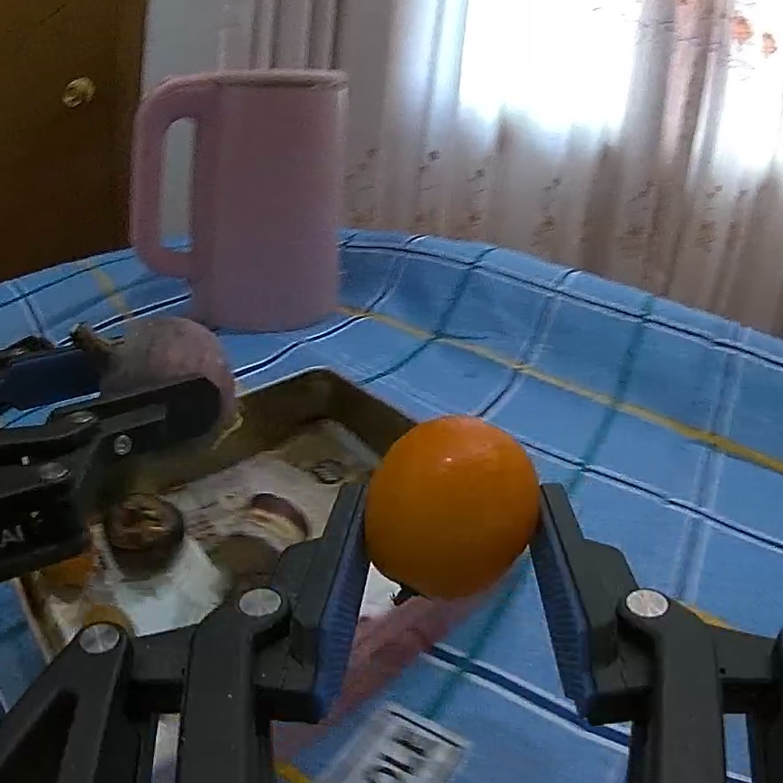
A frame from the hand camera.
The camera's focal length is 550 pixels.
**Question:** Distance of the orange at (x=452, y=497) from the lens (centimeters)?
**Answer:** 10.1 centimeters

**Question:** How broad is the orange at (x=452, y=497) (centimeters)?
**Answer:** 3.3 centimeters

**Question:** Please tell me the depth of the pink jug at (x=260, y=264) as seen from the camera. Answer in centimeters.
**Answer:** 42.1 centimeters

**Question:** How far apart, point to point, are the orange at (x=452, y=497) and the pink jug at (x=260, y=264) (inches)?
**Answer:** 14.5 inches

